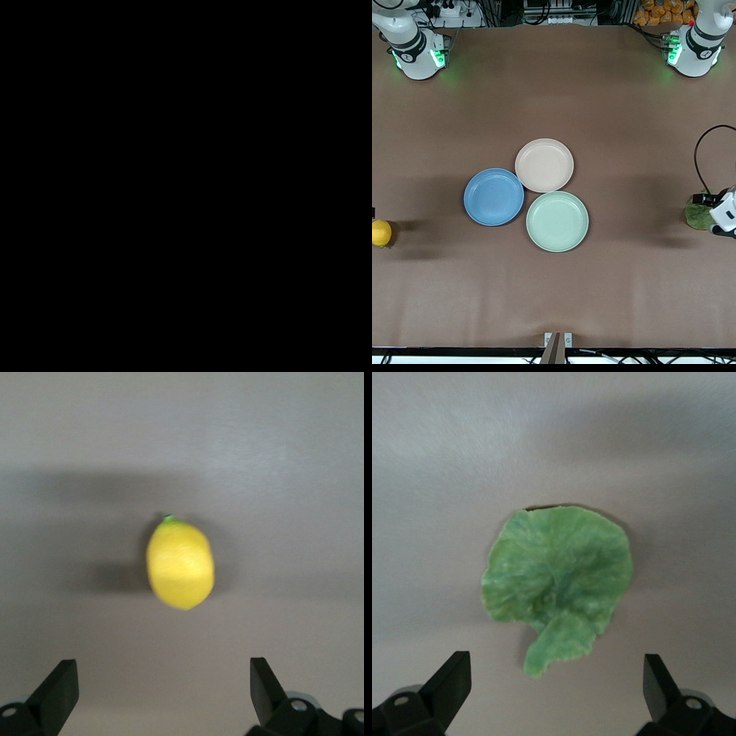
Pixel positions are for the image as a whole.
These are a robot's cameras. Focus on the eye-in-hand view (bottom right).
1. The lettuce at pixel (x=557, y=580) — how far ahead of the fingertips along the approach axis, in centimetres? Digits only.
6.2
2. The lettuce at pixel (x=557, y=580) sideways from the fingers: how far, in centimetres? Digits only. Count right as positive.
-0.4
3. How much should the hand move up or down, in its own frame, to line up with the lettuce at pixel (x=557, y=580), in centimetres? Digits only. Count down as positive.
-3.9
